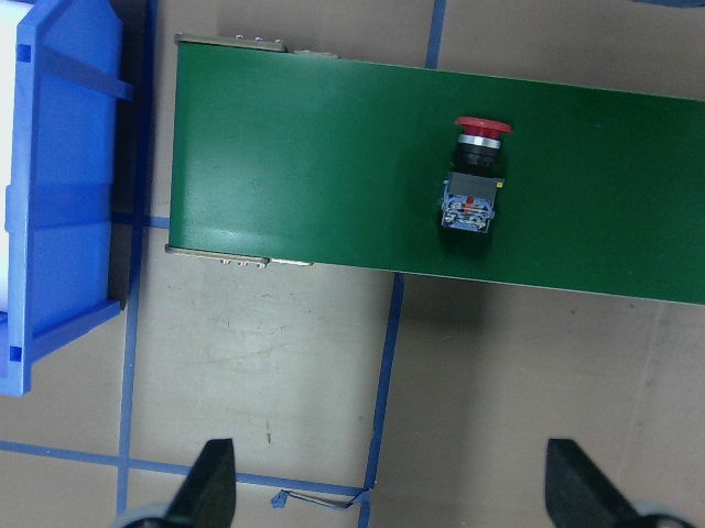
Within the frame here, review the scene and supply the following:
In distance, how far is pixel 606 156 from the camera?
0.377 meters

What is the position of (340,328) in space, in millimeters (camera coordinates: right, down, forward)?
(-13, 57, 470)

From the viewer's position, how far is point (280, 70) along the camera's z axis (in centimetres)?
36.8

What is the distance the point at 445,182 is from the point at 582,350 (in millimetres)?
220

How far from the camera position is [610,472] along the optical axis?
489 mm

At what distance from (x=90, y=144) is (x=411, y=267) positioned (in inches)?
10.50

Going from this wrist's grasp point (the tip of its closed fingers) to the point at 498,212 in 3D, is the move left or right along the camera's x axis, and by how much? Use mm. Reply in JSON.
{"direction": "right", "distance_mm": 95}

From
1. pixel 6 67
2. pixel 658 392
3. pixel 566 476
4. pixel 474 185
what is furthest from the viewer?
pixel 658 392

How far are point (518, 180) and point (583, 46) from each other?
14.7 cm

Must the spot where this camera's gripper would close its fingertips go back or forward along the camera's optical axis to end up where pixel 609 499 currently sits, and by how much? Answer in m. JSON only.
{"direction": "back", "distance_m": 0.048}

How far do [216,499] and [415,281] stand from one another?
1.148ft

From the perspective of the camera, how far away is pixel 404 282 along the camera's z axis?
0.462 metres

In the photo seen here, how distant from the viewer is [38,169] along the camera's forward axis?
0.334m

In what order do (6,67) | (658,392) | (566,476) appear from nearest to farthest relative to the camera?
(566,476), (6,67), (658,392)

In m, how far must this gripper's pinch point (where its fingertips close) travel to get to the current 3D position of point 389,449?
0.350

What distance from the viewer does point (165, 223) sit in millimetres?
456

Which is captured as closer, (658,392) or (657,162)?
(657,162)

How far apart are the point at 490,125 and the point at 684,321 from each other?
270 millimetres

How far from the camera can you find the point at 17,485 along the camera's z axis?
50.2cm

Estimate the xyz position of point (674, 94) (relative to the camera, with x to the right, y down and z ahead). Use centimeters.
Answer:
(27.1, -14.7, 43.2)

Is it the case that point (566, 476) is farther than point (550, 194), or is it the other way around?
point (550, 194)

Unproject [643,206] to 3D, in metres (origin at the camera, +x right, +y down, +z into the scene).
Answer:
(0.216, -0.045, 0.382)

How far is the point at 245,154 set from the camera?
379 millimetres

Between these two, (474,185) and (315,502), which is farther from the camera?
(315,502)

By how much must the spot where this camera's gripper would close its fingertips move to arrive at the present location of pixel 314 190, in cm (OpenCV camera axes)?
(-4.3, -11.4, 22.2)

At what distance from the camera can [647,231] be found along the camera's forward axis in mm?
385
